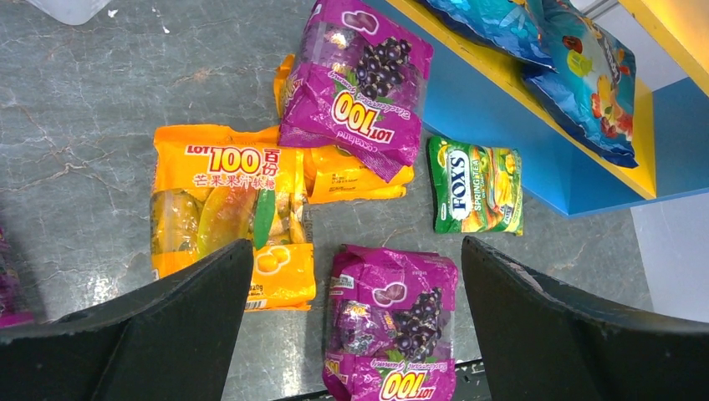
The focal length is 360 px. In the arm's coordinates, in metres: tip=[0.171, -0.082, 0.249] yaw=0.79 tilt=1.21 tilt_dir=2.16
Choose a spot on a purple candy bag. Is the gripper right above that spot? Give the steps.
Purple candy bag: at (390, 362)
Going straight down, the gripper lands at: (244, 280)
Gap right in the image ≈ 0.125 m
Gap up in the image ≈ -0.076 m
Image right, in the arm's axes = (cos(yaw), sin(yaw)) = (cos(0.79), sin(0.79)) = (0.704, 0.710)
Image up, in the arm's axes = (-sin(yaw), cos(yaw)) = (-0.710, 0.704)
Move = gap right × image right + gap up × image up = 0.125 × (0.704, 0.710) + (-0.076) × (-0.710, 0.704) = (0.142, 0.035) m
Target = tip + move = (0.171, -0.082) + (0.142, 0.035) = (0.313, -0.047) m
Distance to move = √(0.142² + 0.035²) = 0.146 m
Lined up (within 0.02 m)? 0.146 ≥ 0.02, so no
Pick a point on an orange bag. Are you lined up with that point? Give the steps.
Orange bag: at (230, 180)
Going straight down, the gripper lands at: (244, 280)
Gap right in the image ≈ -0.031 m
Gap up in the image ≈ 0.078 m
Image right, in the arm's axes = (cos(yaw), sin(yaw)) = (cos(0.79), sin(0.79)) = (0.704, 0.710)
Image up, in the arm's axes = (-sin(yaw), cos(yaw)) = (-0.710, 0.704)
Move = gap right × image right + gap up × image up = -0.031 × (0.704, 0.710) + 0.078 × (-0.710, 0.704) = (-0.077, 0.033) m
Target = tip + move = (0.171, -0.082) + (-0.077, 0.033) = (0.094, -0.049) m
Distance to move = √((-0.077)² + 0.033²) = 0.084 m
Lined up (within 0.02 m)? 0.084 ≥ 0.02, so no
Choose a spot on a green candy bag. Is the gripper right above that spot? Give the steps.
Green candy bag: at (476, 171)
Going straight down, the gripper lands at: (244, 280)
Gap right in the image ≈ 0.301 m
Gap up in the image ≈ 0.154 m
Image right, in the arm's axes = (cos(yaw), sin(yaw)) = (cos(0.79), sin(0.79)) = (0.704, 0.710)
Image up, in the arm's axes = (-sin(yaw), cos(yaw)) = (-0.710, 0.704)
Move = gap right × image right + gap up × image up = 0.301 × (0.704, 0.710) + 0.154 × (-0.710, 0.704) = (0.103, 0.322) m
Target = tip + move = (0.171, -0.082) + (0.103, 0.322) = (0.274, 0.240) m
Distance to move = √(0.103² + 0.322²) = 0.338 m
Lined up (within 0.02 m)? 0.338 ≥ 0.02, so no
